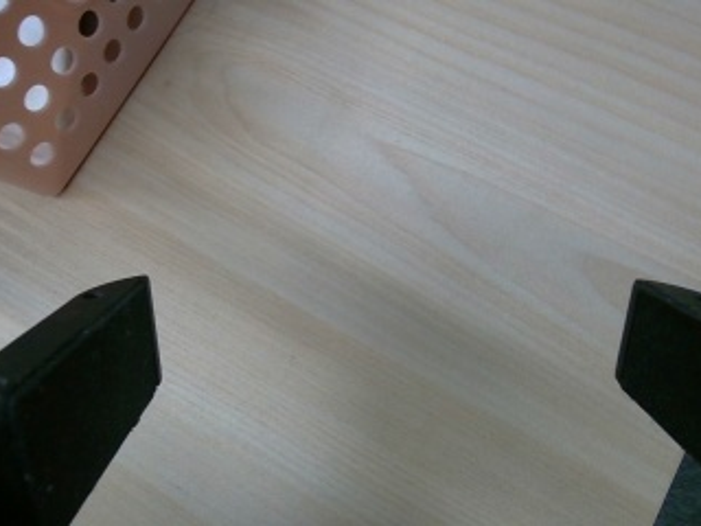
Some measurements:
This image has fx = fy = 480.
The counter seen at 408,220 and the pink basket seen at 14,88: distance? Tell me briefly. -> It's about 133 mm.
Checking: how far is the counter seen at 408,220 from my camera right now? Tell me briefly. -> I'd say 179 mm.
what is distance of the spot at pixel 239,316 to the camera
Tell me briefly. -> About 176 mm from the camera.
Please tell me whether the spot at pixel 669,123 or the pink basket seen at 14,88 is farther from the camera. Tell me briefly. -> I think the spot at pixel 669,123.
